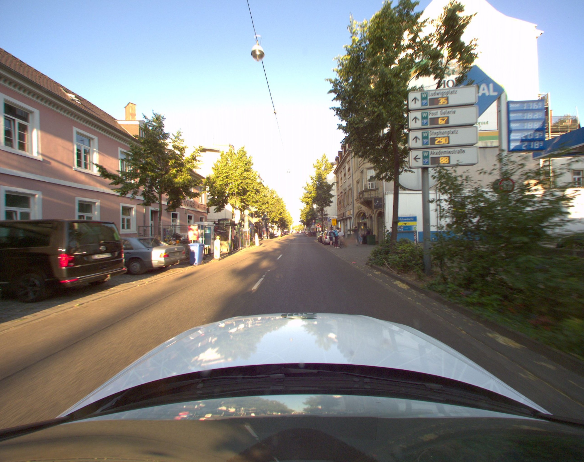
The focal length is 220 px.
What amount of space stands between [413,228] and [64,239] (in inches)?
789

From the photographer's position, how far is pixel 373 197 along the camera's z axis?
2022cm

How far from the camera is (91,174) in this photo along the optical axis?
43.7 feet

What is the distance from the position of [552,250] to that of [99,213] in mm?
18972

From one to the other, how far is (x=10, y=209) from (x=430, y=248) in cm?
1614

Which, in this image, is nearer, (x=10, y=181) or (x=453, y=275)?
(x=453, y=275)

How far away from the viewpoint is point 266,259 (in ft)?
40.1

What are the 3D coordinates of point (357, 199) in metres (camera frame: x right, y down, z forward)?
(7.89, -3.71, 26.19)

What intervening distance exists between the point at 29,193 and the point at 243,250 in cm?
1266

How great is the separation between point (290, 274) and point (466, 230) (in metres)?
5.09

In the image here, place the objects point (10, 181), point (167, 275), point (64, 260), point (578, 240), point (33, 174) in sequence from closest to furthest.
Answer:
1. point (578, 240)
2. point (64, 260)
3. point (167, 275)
4. point (10, 181)
5. point (33, 174)

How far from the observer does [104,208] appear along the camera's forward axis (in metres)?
14.2

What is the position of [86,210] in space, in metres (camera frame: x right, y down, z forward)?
(-12.45, -1.22, 13.62)

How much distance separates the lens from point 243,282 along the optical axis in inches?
266

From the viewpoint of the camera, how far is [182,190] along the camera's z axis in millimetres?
12717

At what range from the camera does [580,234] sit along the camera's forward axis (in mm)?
2750

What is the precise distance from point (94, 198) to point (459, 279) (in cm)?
1803

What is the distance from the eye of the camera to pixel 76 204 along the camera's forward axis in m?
12.4

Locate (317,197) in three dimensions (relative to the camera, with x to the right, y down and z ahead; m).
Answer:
(4.00, -5.02, 33.25)

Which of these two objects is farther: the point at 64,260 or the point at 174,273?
the point at 174,273

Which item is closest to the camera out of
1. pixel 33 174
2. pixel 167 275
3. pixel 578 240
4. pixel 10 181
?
pixel 578 240

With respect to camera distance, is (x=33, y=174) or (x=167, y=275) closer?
(x=167, y=275)

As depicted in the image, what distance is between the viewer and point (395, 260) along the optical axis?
6842 millimetres
